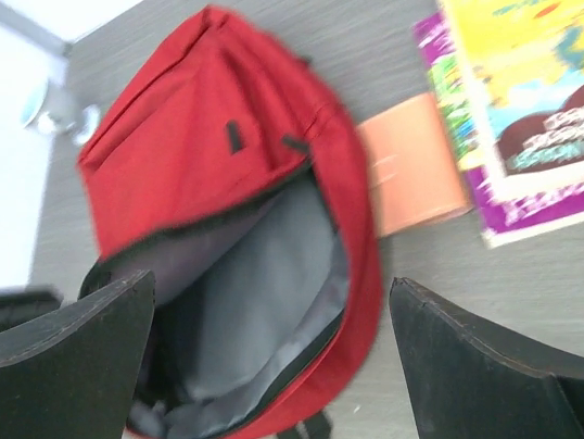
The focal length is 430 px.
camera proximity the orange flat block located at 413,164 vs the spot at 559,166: the spot at 559,166
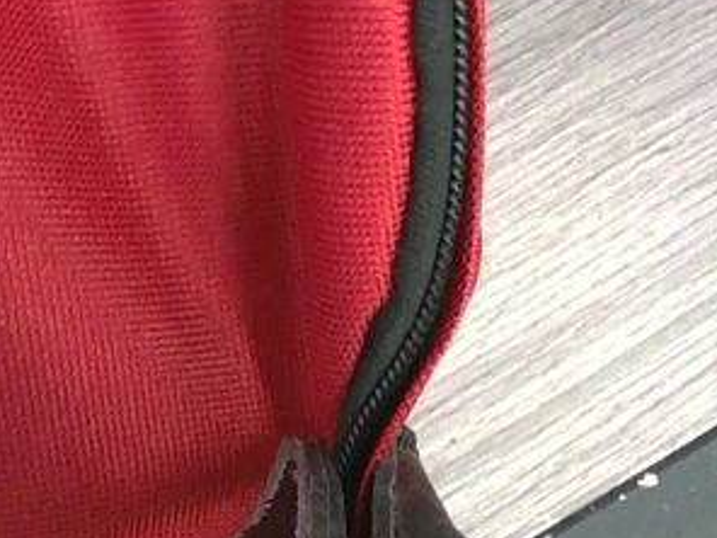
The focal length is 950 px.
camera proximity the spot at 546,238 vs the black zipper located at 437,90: the black zipper located at 437,90
